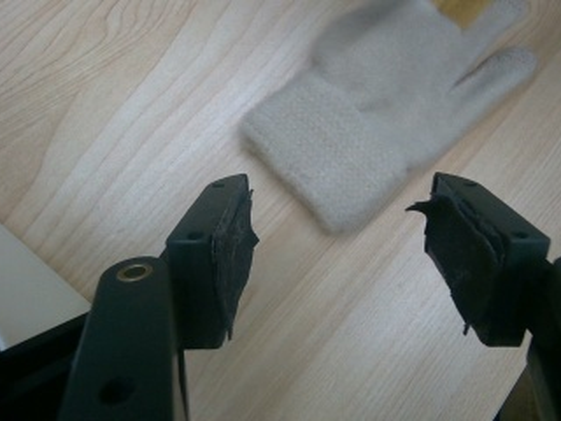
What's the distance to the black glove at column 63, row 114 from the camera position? No black glove in view, so I can't say.
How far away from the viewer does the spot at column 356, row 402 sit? 16.7 centimeters from the camera.
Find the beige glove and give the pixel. column 383, row 106
